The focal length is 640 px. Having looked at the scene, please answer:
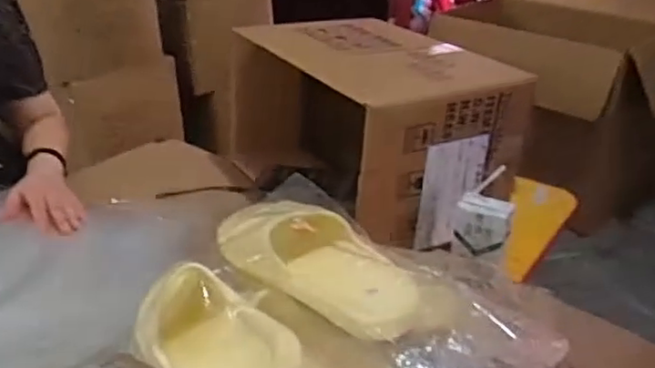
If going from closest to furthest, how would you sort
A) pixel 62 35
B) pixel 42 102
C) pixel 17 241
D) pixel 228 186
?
pixel 17 241 < pixel 228 186 < pixel 42 102 < pixel 62 35

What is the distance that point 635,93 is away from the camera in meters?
1.595

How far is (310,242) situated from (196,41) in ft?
4.848

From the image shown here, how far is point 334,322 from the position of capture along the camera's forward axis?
1.890 ft

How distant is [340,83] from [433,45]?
0.689 ft

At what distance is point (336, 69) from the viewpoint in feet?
2.716

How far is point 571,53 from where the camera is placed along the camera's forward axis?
1624mm

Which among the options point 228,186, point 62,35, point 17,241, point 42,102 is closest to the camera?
point 17,241

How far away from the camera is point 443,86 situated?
767mm

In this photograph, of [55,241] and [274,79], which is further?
[274,79]

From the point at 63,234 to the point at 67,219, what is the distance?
0.113 feet

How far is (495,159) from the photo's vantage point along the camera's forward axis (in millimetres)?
847

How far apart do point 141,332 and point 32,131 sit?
2.112 ft

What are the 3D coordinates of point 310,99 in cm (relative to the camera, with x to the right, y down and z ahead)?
(-2.8, -13.8, 103.9)

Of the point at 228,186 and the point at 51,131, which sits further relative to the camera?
the point at 51,131

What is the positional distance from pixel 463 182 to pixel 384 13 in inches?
76.79

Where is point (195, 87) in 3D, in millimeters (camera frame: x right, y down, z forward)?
(-415, -302, 1991)

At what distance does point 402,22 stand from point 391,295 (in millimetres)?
2348

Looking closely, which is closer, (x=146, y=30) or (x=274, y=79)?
(x=274, y=79)

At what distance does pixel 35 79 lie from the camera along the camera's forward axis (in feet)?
3.606

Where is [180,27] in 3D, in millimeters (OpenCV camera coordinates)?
(-453, -483, 1953)

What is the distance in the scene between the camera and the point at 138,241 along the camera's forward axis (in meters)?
0.852

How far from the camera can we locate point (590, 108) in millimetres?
1537
